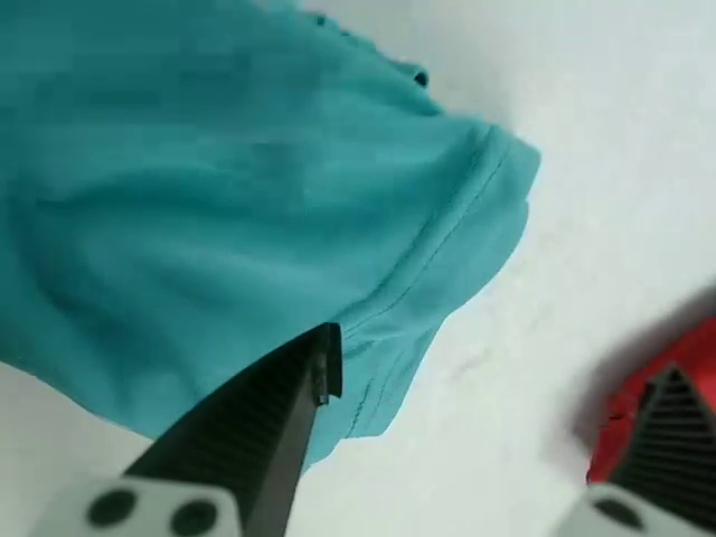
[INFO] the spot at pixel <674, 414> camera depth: 9.5 centimeters
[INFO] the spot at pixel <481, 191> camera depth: 17.2 centimeters
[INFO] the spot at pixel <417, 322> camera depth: 18.7 centimeters
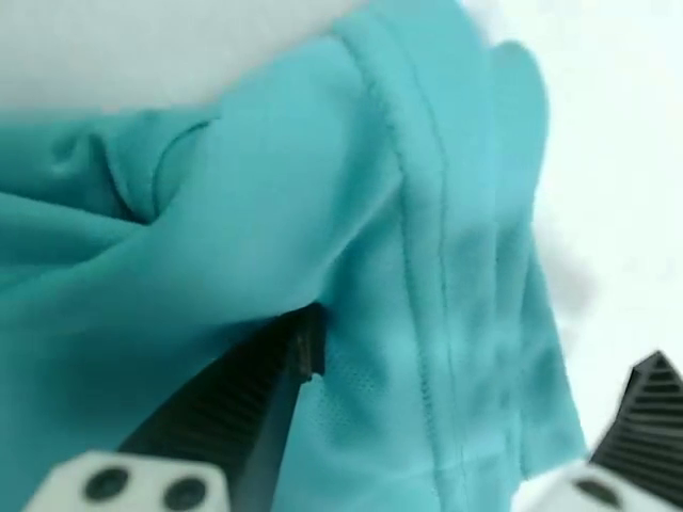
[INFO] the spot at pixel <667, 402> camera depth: 9.2 centimeters
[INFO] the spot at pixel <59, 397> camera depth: 12.6 centimeters
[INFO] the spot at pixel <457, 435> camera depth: 13.2 centimeters
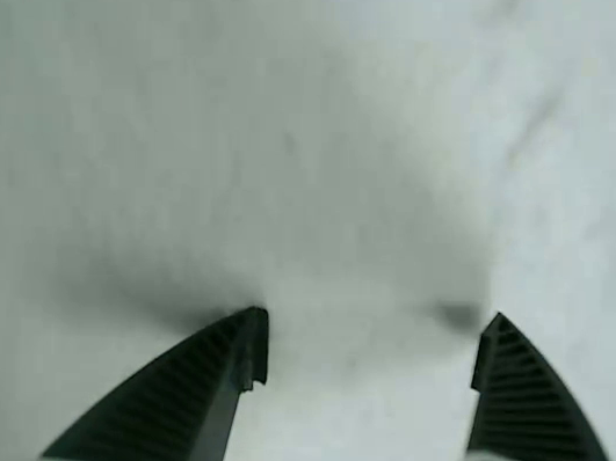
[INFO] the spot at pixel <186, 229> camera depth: 10.9 centimeters
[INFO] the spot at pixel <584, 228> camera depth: 11.7 centimeters
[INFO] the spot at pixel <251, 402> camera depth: 12.0 centimeters
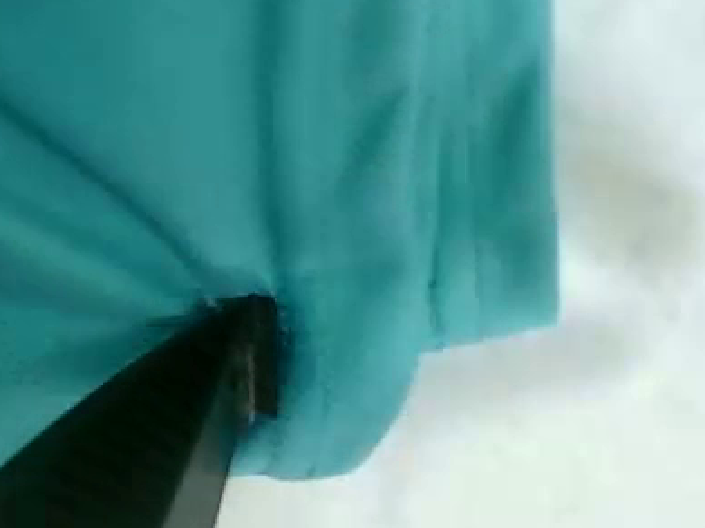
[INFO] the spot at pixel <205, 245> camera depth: 12.3 centimeters
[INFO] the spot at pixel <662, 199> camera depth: 12.3 centimeters
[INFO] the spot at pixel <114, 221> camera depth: 12.1 centimeters
